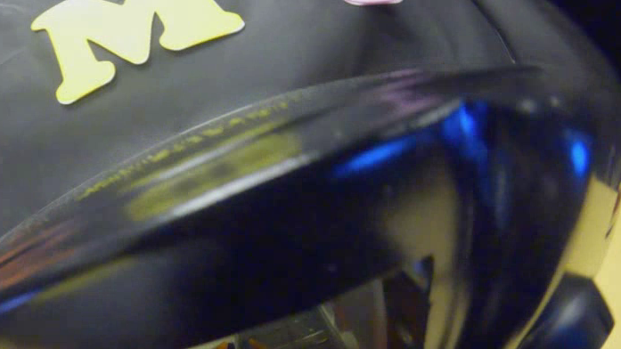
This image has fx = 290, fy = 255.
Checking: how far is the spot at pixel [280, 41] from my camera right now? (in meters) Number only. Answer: 0.455
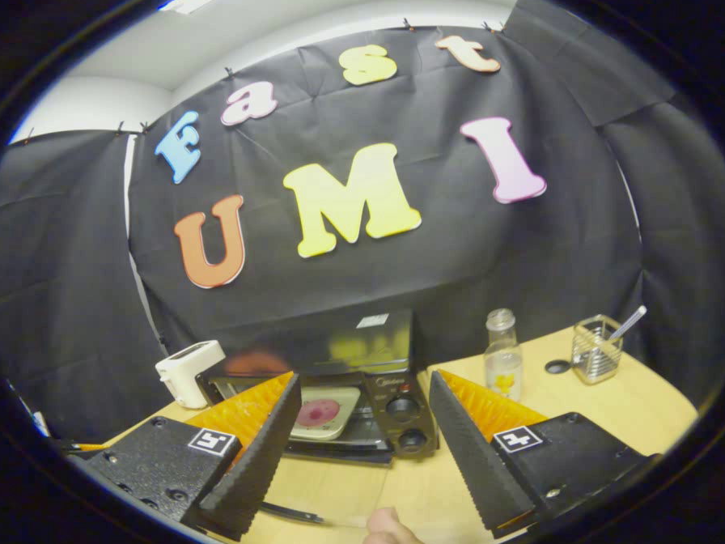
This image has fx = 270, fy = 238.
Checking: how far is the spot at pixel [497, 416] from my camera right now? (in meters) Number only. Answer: 0.084
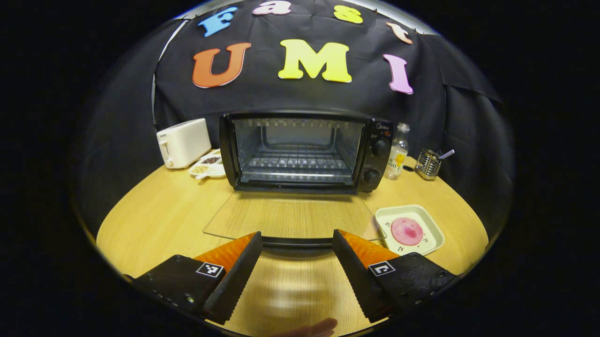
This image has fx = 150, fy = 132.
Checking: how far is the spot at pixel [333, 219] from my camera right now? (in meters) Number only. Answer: 0.259
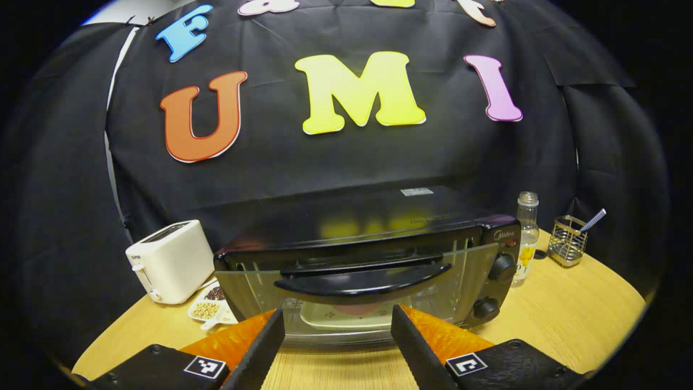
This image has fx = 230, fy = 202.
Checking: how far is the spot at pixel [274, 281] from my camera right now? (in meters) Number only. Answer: 0.190
